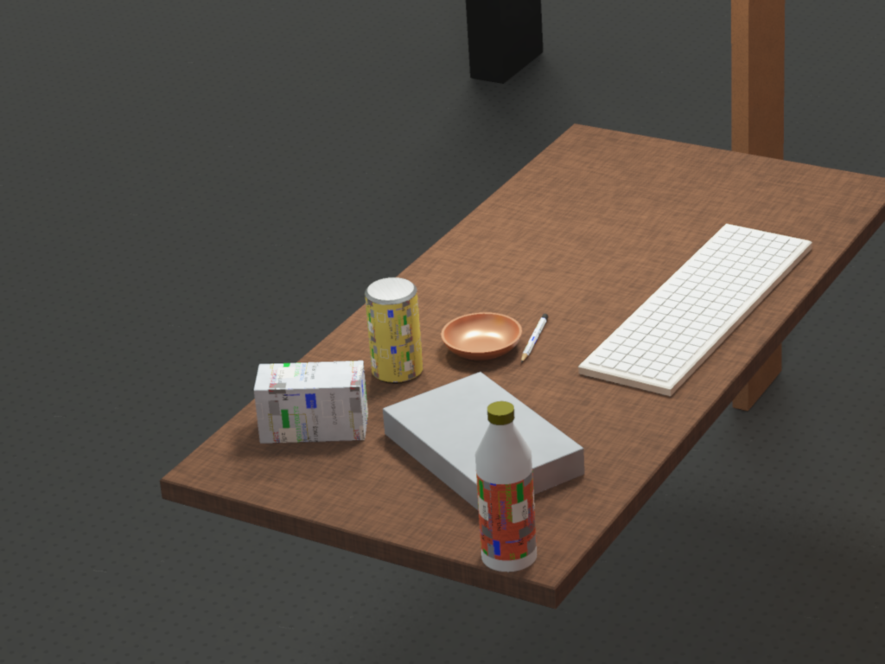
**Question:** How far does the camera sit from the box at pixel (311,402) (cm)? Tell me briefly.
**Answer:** 288 centimeters from the camera.

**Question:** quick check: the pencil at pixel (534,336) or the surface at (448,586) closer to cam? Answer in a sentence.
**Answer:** The closer one is the pencil at pixel (534,336).

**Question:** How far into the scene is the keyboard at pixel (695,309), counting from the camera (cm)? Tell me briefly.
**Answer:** Around 310 centimeters.

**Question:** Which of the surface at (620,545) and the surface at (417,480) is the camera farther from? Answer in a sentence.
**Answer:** It's the surface at (620,545).

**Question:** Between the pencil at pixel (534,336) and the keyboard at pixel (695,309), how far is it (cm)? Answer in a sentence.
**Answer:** I get 21 centimeters.

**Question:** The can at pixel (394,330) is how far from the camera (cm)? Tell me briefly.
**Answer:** 297 centimeters from the camera.

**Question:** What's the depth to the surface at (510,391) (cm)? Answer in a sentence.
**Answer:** It's 298 centimeters away.

